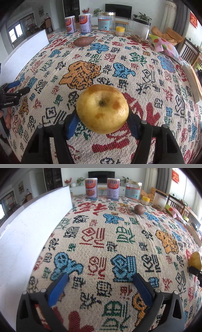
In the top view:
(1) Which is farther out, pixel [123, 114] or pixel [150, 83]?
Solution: pixel [150, 83]
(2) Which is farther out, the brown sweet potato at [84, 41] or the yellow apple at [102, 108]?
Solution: the brown sweet potato
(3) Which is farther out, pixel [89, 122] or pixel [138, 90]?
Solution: pixel [138, 90]
